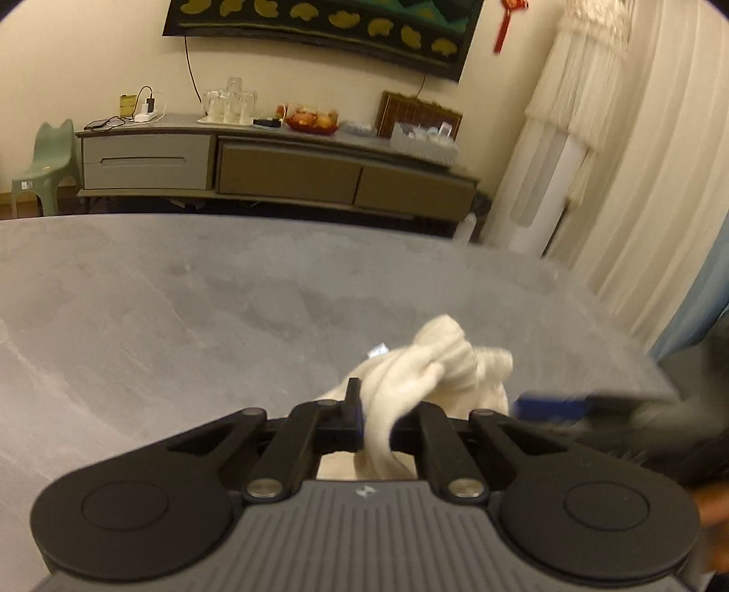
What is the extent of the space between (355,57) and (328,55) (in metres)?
0.127

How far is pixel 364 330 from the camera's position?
327mm

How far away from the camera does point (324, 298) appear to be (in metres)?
0.354

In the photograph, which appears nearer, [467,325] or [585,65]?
[467,325]

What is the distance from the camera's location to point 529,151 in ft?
4.675

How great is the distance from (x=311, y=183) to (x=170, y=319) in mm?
1116

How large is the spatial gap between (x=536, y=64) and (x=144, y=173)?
203.9 cm

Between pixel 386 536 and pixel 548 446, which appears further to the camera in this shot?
pixel 548 446

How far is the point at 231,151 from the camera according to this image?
3.607 feet

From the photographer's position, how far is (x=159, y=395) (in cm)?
20.6

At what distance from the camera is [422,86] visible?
1416 millimetres

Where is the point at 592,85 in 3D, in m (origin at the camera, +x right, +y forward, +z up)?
(1.046, 1.059, 1.049)

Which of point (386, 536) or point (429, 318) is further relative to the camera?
point (429, 318)

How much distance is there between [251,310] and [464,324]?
0.779ft

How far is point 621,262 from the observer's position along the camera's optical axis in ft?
4.217

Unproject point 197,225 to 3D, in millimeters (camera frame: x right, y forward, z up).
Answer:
(-233, 409, 114)

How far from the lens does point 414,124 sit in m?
1.499

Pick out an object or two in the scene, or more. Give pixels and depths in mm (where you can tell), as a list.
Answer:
- grey stone-look bench (182,310): 280 mm
- pale green plastic stool (46,164)
